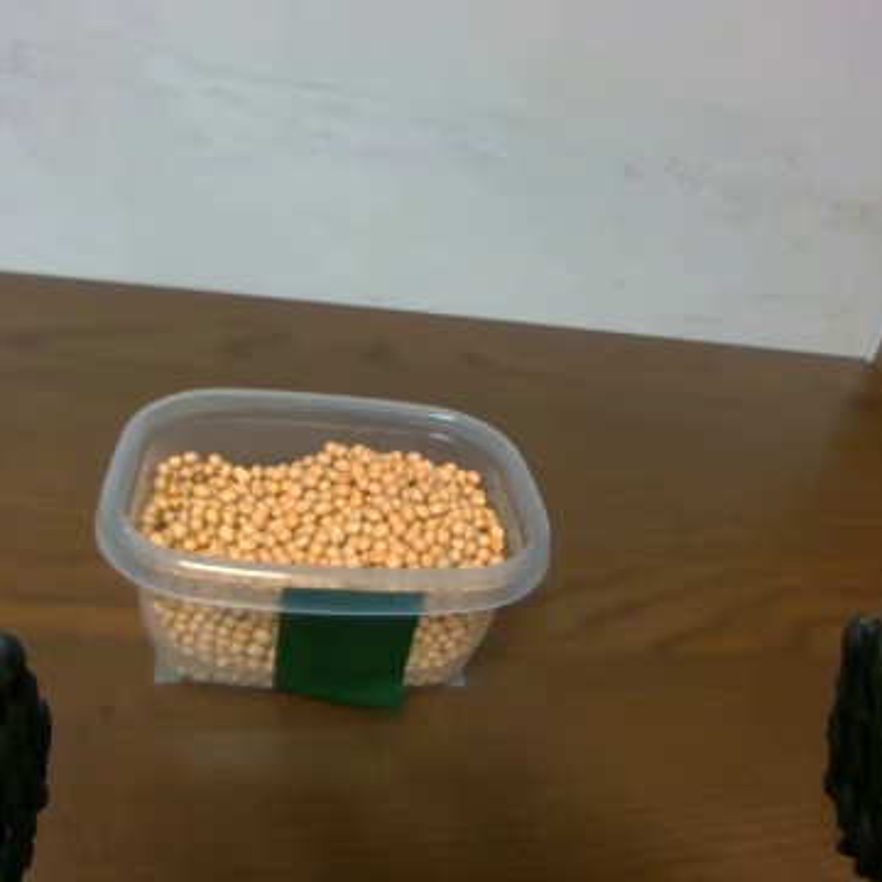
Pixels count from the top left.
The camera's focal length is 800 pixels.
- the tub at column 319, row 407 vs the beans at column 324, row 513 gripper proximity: the beans
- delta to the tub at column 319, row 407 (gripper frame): left 4.5 cm, down 6.0 cm, forward 24.5 cm
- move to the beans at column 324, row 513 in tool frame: left 3.9 cm, down 8.6 cm, forward 20.0 cm
